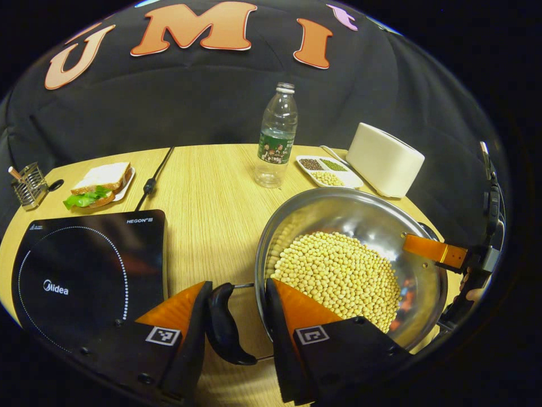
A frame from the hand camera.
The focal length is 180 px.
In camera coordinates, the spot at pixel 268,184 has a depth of 34.5 centimetres.
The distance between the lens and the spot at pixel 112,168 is 24.3 centimetres.
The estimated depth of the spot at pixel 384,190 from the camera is 41.9 centimetres.
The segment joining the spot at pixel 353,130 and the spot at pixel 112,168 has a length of 79.4 centimetres.
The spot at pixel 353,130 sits 62.7 centimetres from the camera.
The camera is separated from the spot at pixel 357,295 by 17.5 centimetres.
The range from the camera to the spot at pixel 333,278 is 19.2 centimetres.
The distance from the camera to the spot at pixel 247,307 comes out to 16.4 centimetres.
